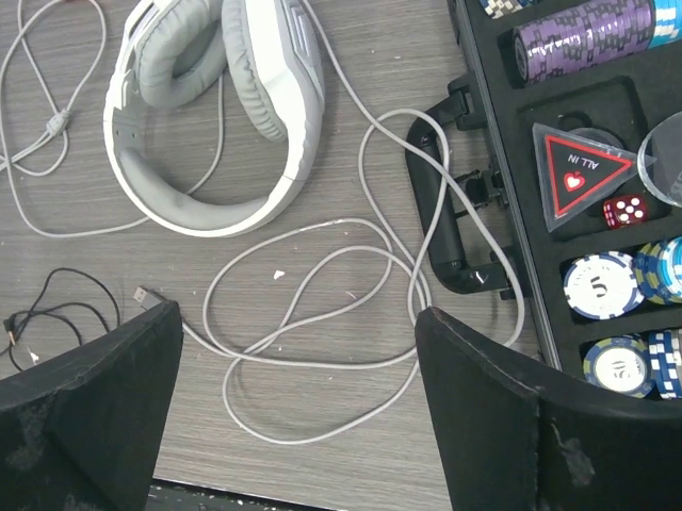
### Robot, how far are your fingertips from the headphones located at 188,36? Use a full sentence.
The gap from the gripper tips to the headphones located at 188,36 is around 11.1 in.

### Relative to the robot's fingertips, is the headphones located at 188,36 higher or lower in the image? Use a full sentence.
The headphones located at 188,36 is higher in the image.

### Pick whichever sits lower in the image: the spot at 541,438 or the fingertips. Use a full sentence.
The spot at 541,438 is lower in the image.

